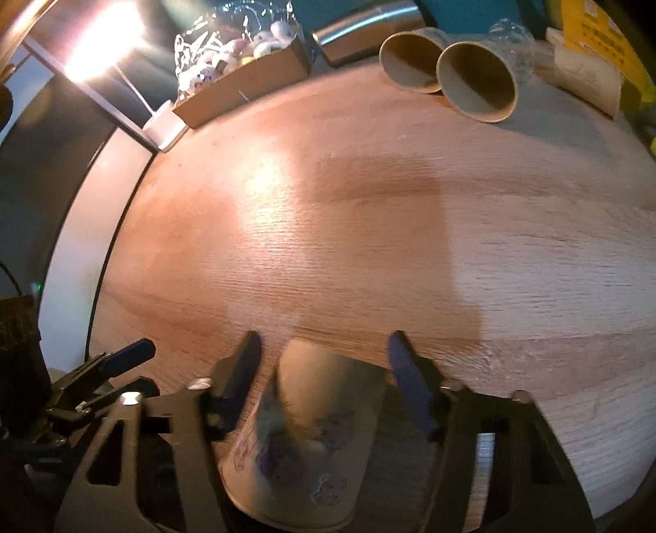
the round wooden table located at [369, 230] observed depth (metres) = 0.172
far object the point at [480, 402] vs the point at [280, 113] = point at [280, 113]
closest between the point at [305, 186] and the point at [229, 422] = point at [229, 422]
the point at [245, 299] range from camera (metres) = 0.195
